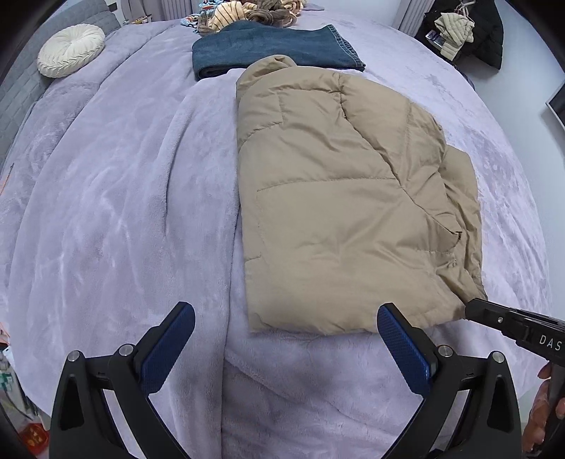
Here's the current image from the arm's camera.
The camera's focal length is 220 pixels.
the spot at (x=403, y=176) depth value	18.2 cm
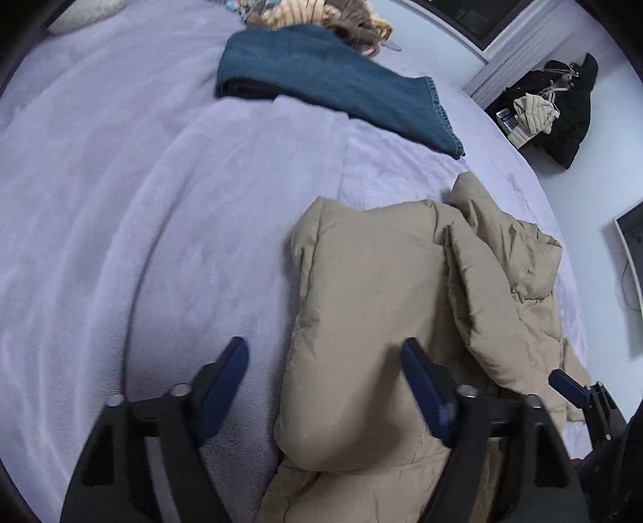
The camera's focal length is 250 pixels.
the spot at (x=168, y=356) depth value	12.1 cm
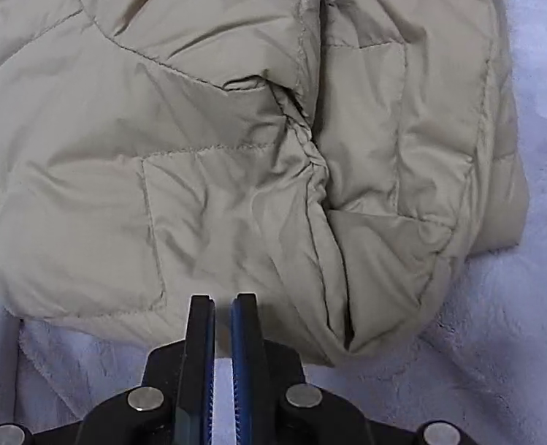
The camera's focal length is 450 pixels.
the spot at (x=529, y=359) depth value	17.9 cm
